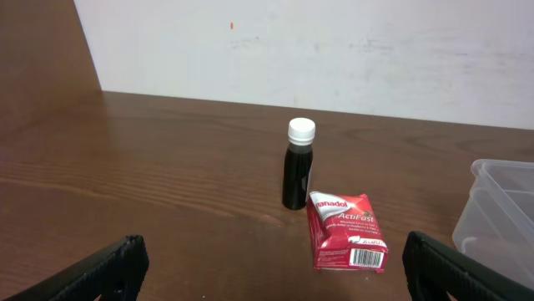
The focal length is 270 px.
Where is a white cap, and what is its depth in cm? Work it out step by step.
Location: (301, 132)
Opposite edges: (301, 118), (301, 145)
Size in pixels = 145 - 118 = 27 px
Physical size ≈ 3.1 cm
Depth = focal length · physical size / size in pixels = 270 · 3.1 / 27 = 31.0 cm
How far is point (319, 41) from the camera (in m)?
0.534
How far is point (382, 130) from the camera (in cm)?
54.1
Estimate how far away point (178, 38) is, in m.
0.585
